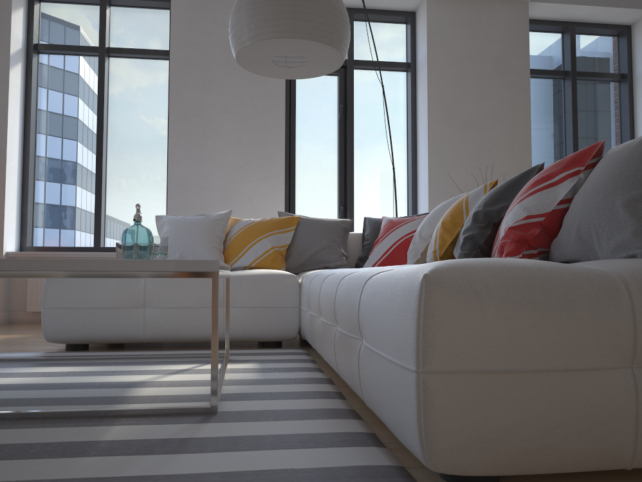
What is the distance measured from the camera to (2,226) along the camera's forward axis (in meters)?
4.68

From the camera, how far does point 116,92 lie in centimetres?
532

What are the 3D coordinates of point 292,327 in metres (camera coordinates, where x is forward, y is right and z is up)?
(3.11, -0.16, -0.47)

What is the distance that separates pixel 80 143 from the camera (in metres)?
5.25

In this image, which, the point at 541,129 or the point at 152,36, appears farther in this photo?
the point at 541,129

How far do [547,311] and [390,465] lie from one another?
45 centimetres

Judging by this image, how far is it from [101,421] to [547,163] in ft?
17.5

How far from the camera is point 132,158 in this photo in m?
5.30

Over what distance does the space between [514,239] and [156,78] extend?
440 cm

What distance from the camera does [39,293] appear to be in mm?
4728

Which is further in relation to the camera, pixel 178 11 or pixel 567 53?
pixel 567 53

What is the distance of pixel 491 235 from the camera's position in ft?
7.29

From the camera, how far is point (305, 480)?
3.54ft

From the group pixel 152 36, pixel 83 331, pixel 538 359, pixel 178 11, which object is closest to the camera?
pixel 538 359

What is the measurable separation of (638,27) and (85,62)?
5456 millimetres

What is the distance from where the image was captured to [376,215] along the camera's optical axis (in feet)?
18.3

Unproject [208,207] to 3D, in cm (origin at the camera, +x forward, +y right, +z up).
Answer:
(491, -96, 29)

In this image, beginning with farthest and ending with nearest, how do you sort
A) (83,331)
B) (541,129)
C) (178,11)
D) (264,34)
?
1. (541,129)
2. (178,11)
3. (83,331)
4. (264,34)

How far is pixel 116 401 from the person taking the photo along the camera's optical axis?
1.77m

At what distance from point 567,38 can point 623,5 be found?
1.82ft

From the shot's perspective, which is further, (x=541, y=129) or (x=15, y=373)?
(x=541, y=129)

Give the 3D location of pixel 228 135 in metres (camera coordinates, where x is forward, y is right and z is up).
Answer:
(4.97, -0.80, 0.92)

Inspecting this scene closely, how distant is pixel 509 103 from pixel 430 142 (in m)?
0.86
